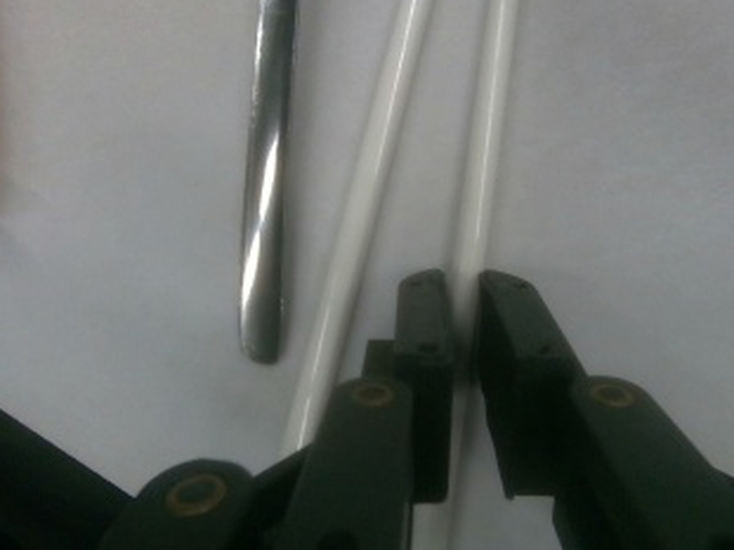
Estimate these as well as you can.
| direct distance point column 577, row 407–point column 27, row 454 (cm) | 14 |
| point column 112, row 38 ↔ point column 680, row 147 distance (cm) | 12 |
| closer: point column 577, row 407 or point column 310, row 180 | point column 577, row 407 |
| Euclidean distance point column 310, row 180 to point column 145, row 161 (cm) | 4 |
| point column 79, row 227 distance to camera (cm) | 12 |
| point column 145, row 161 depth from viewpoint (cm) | 11 |
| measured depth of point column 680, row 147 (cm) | 10 |
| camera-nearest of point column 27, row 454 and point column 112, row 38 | point column 112, row 38 |
